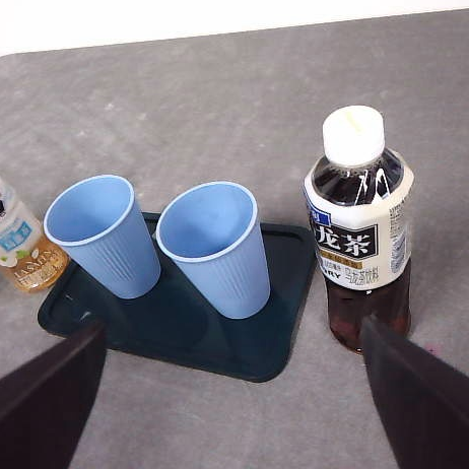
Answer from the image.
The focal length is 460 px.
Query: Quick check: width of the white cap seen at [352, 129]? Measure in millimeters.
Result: Something like 30 millimeters.
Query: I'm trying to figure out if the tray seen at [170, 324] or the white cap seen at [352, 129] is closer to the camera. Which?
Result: The white cap is closest.
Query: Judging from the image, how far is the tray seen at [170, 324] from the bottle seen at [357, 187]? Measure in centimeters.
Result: Approximately 24.5 centimeters.
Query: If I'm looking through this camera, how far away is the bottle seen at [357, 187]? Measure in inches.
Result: It's 9.6 inches away.
